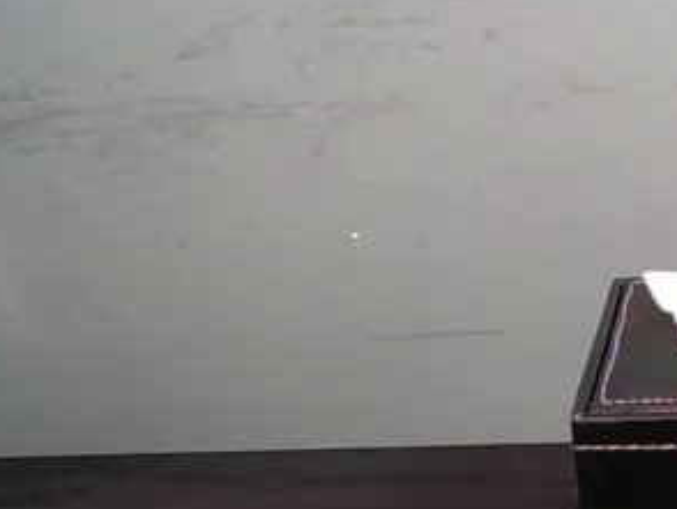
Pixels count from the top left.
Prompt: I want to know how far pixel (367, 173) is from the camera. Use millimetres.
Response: 711

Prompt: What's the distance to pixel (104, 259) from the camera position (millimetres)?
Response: 827

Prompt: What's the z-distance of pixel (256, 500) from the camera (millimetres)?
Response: 451

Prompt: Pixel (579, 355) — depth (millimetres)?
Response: 694

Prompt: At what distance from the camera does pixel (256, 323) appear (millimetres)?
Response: 793

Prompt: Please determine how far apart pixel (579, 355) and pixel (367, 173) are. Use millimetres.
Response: 216

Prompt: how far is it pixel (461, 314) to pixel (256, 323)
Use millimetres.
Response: 182

